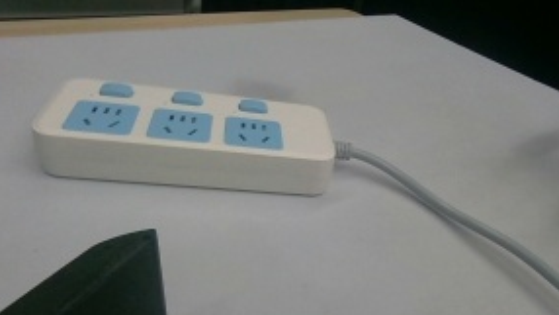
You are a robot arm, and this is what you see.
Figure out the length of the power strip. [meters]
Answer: 0.164 m
